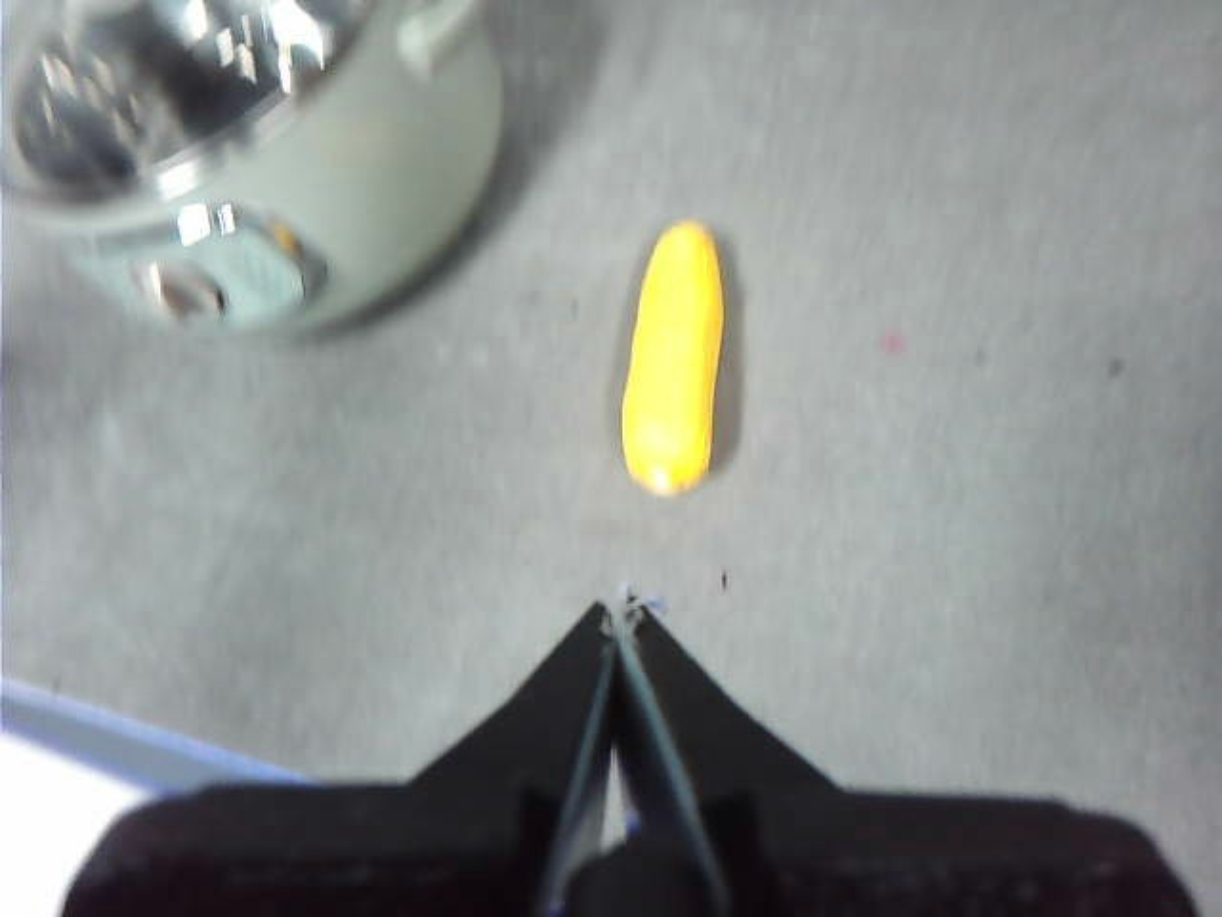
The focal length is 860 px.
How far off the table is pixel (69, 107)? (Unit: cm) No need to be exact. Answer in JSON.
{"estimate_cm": 10}

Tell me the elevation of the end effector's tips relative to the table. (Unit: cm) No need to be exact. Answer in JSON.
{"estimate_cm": 24}

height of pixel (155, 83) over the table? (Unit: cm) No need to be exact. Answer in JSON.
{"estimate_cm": 8}

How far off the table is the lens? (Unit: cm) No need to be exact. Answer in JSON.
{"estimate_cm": 37}

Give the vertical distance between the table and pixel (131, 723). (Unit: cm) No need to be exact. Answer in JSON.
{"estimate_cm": 0}

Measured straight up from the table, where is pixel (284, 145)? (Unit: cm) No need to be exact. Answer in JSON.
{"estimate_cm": 12}

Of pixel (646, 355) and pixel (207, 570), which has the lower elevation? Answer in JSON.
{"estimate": "pixel (207, 570)"}

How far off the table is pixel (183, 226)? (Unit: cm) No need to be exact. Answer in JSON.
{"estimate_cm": 11}

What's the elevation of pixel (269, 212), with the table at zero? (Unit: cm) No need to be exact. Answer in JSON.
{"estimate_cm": 10}

